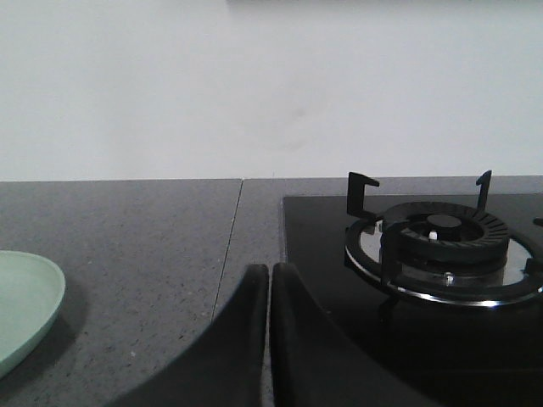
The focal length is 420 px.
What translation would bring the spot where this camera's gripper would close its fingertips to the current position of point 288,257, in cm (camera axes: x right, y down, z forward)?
(1.9, 3.9, 30.7)

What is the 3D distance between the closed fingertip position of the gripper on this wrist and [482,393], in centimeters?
23.3

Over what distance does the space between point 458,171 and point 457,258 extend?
35.9 cm

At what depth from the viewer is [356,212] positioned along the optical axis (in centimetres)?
42.2

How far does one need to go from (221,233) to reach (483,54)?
1.494 ft

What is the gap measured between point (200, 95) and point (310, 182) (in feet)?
0.691

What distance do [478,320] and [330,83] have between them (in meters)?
0.389

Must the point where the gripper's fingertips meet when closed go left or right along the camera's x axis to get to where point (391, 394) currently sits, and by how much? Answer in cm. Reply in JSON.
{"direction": "right", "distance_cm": 1.7}

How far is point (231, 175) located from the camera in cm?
66.0

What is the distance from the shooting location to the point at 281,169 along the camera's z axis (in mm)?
658

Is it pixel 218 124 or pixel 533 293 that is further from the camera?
pixel 218 124

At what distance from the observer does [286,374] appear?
78 mm

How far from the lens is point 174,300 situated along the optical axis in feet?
1.176

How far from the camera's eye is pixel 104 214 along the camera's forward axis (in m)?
0.529

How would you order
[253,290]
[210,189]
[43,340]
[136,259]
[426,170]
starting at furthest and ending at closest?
[426,170], [210,189], [136,259], [43,340], [253,290]

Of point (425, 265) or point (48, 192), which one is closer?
point (425, 265)

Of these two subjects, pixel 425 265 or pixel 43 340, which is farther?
pixel 425 265

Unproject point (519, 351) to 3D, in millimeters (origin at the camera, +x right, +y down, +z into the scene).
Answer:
(184, 119, 312)

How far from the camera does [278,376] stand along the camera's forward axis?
9.7 centimetres

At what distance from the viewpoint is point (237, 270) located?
39.9 cm

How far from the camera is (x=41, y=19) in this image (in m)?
0.588

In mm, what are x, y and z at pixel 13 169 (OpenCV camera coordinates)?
(-402, -33, 663)

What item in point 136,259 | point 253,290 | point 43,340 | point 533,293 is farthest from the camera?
point 136,259

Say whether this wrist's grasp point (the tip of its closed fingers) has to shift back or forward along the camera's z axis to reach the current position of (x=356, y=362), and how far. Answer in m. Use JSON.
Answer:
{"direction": "back", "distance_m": 0.049}

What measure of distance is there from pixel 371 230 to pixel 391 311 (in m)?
0.108

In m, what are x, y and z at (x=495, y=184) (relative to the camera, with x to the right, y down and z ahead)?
(0.337, -0.009, 0.634)

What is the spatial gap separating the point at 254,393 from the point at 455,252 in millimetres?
310
